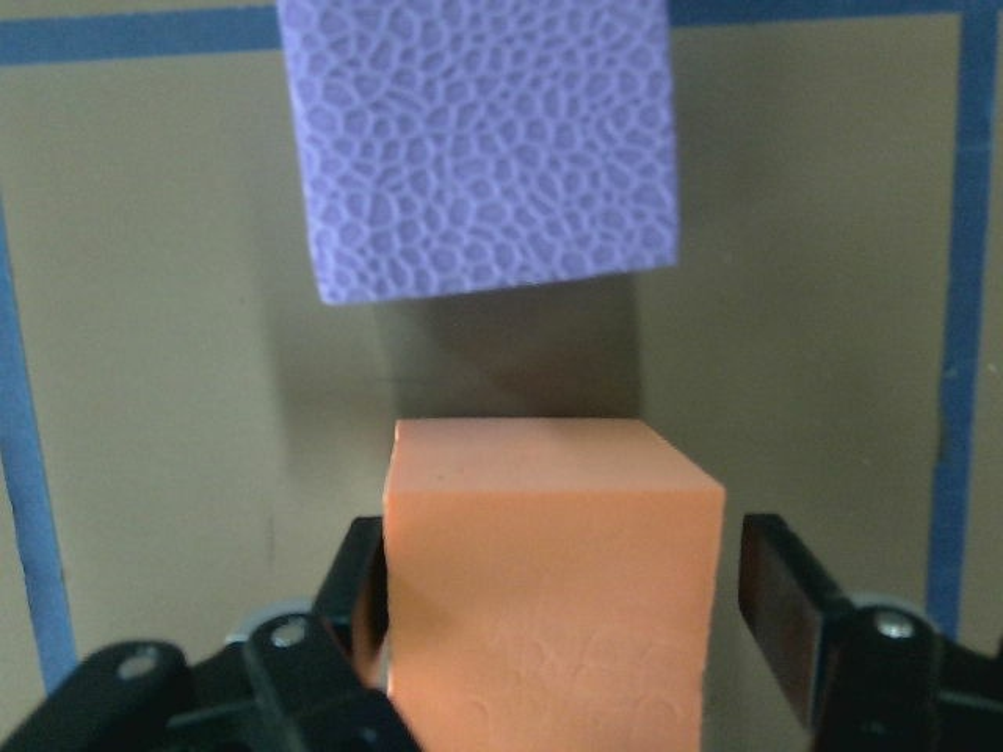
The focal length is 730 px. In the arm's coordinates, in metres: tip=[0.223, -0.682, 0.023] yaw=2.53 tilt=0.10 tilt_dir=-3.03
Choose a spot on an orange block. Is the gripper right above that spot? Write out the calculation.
Orange block: at (552, 544)
Where the gripper would land: (566, 551)
Offset right in the image ≈ -0.006 m
Offset up in the image ≈ 0.012 m
Image right, in the arm's axes = (cos(yaw), sin(yaw)) = (cos(2.53), sin(2.53)) = (-0.819, 0.574)
Image up, in the arm's axes = (-sin(yaw), cos(yaw)) = (-0.574, -0.819)
Move = offset right × image right + offset up × image up = -0.006 × (-0.819, 0.574) + 0.012 × (-0.574, -0.819) = (-0.002, -0.013) m
Goal = tip + move = (0.223, -0.682) + (-0.002, -0.013) = (0.221, -0.695) m
Distance to move = √((-0.002)² + (-0.013)²) = 0.013 m
Lined up (within 0.02 m)? 0.013 < 0.02, so yes
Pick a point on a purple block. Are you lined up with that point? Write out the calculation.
Purple block: at (486, 141)
Where the gripper would land: (566, 551)
Offset right in the image ≈ -0.017 m
Offset up in the image ≈ 0.081 m
Image right, in the arm's axes = (cos(yaw), sin(yaw)) = (cos(2.53), sin(2.53)) = (-0.819, 0.574)
Image up, in the arm's axes = (-sin(yaw), cos(yaw)) = (-0.574, -0.819)
Move = offset right × image right + offset up × image up = -0.017 × (-0.819, 0.574) + 0.081 × (-0.574, -0.819) = (-0.033, -0.076) m
Goal = tip + move = (0.223, -0.682) + (-0.033, -0.076) = (0.190, -0.758) m
Distance to move = √((-0.033)² + (-0.076)²) = 0.083 m
Lined up (within 0.02 m)? 0.083 ≥ 0.02, so no
